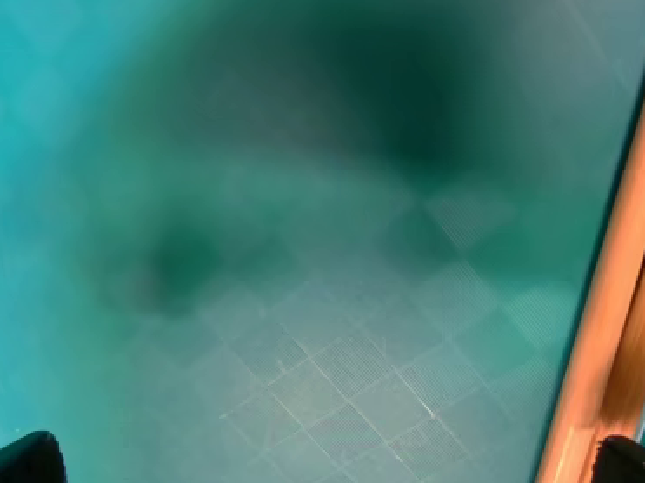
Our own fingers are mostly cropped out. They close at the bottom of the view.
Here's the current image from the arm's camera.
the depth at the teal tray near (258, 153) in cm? 10.4
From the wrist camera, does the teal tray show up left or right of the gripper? left
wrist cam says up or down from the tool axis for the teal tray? up
